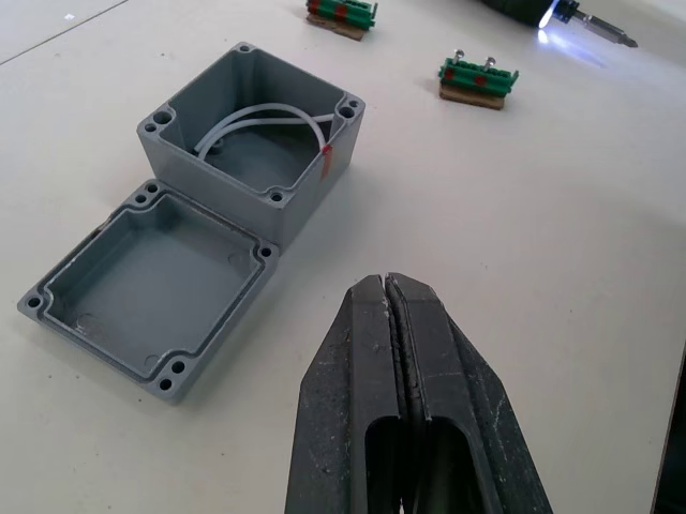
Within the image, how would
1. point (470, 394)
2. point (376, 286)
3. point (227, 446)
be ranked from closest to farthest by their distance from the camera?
point (470, 394) < point (376, 286) < point (227, 446)

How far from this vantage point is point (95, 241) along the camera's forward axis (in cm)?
17.9

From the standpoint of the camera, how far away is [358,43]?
29.9 centimetres

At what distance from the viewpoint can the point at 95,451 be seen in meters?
0.16

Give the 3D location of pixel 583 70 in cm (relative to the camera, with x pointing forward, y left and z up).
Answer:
(31.7, -18.3, 14.1)

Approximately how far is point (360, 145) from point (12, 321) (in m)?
0.19

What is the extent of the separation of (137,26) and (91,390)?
245 mm

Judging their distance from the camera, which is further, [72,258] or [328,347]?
[72,258]

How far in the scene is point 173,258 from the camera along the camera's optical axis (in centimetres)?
19.4

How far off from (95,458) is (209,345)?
0.06 meters

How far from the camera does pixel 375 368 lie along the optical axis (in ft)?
0.21

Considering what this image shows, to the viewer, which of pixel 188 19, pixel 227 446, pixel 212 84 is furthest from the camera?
pixel 188 19

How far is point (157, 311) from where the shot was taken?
0.18m

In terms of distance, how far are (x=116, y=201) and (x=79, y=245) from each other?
47mm

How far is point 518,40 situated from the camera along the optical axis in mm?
325

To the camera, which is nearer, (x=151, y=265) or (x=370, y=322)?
(x=370, y=322)

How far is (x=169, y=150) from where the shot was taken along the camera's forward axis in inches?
6.97

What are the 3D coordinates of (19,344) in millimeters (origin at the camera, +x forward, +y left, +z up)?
(173, 135, -37)

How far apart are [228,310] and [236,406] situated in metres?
0.04

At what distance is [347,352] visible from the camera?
0.231 feet

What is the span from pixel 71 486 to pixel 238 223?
0.12 metres

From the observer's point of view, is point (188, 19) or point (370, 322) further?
point (188, 19)

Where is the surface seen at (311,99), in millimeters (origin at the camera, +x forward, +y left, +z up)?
(218, 17, 81)
